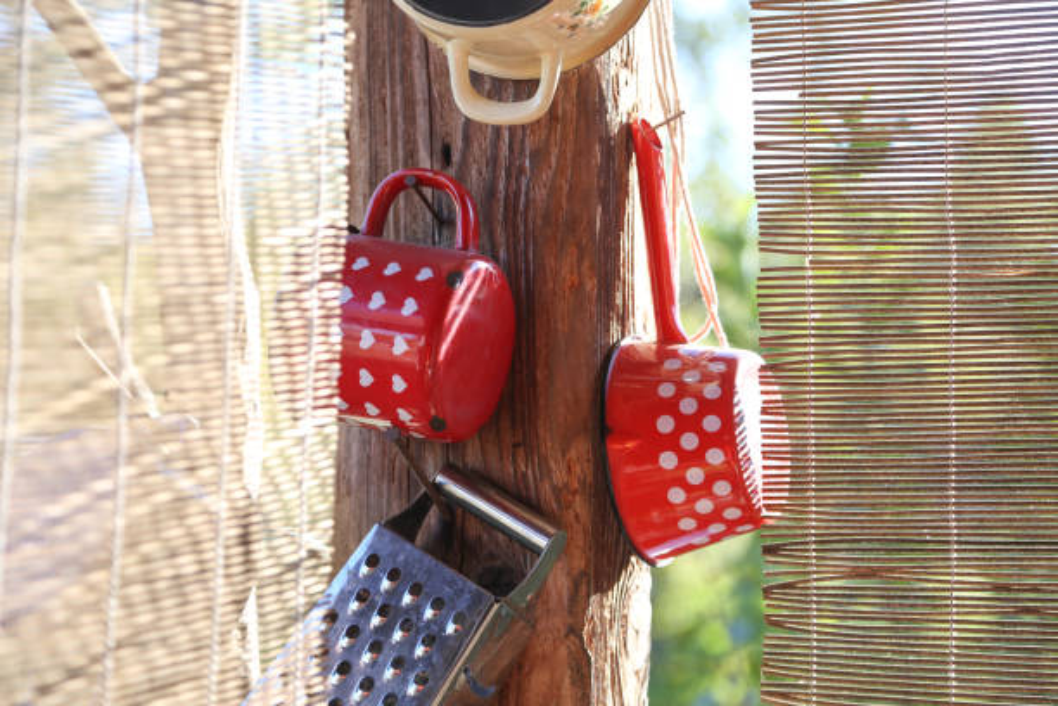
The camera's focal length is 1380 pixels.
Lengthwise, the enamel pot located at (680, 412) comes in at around 21.0cm.
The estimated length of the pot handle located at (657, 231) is 11.4cm.
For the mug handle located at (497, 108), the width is 4.6cm.
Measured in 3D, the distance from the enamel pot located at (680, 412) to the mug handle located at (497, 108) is 17.4cm.
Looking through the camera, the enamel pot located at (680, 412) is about 67.6cm away.
